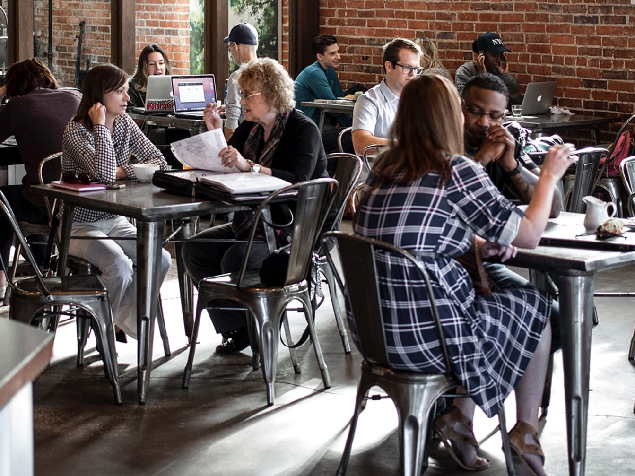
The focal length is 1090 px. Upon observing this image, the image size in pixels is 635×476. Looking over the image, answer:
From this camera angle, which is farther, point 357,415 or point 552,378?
point 552,378

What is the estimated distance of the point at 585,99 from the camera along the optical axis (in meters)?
7.89

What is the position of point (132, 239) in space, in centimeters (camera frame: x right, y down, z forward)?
(-72, 1, 429)

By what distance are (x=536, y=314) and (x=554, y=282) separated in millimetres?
112

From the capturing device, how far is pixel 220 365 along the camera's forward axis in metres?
4.44

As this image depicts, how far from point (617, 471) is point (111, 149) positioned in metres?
2.30

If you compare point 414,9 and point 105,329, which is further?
point 414,9

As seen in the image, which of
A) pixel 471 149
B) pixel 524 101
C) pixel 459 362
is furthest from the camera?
pixel 524 101

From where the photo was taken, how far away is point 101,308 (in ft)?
13.0

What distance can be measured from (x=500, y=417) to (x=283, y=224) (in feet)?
5.24

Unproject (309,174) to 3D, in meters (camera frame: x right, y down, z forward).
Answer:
(-0.03, -0.25, 4.37)

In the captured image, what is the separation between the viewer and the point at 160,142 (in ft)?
27.1

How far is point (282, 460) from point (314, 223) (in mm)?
928

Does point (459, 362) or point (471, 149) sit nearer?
point (459, 362)

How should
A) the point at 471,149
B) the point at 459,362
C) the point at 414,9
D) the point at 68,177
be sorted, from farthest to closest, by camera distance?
the point at 414,9
the point at 68,177
the point at 471,149
the point at 459,362

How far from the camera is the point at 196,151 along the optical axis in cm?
429

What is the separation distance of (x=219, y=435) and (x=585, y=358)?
1294mm

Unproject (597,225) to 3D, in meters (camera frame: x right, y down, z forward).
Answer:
(0.84, -0.04, 3.23)

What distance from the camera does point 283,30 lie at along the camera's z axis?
9554mm

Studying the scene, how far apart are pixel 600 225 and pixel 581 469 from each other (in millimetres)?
714

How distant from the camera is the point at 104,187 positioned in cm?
411

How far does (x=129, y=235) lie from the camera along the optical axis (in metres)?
4.50

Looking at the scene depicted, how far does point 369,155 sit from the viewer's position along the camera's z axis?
535 centimetres
